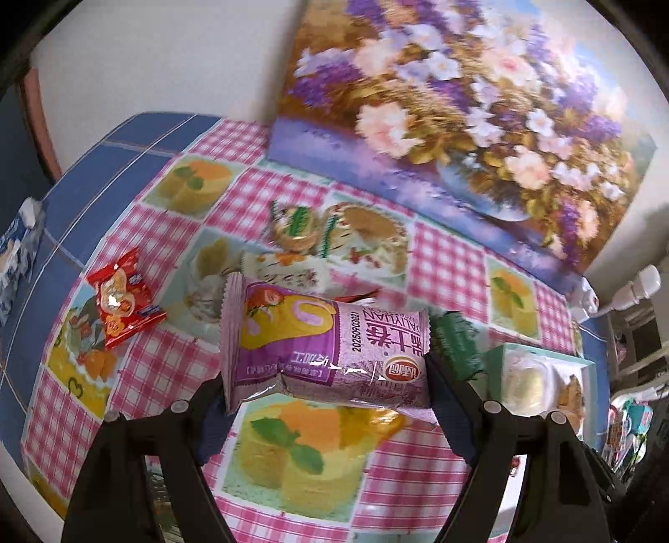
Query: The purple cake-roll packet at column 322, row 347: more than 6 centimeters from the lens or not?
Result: yes
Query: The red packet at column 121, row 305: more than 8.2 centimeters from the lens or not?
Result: yes
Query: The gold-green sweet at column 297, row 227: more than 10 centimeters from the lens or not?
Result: yes
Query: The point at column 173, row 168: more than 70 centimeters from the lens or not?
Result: no
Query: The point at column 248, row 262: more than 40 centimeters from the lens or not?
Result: no
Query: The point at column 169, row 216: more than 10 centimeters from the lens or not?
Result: yes
